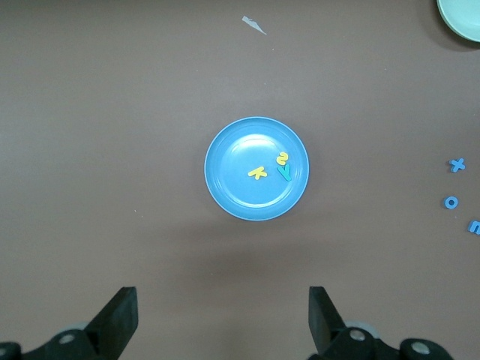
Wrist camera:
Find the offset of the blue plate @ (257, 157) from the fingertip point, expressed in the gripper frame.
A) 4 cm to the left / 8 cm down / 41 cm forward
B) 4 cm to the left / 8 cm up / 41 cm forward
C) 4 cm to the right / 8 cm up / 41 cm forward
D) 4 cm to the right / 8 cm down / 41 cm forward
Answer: C
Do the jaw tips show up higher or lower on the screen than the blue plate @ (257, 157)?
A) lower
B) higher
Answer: A
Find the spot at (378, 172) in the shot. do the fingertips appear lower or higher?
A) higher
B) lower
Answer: B
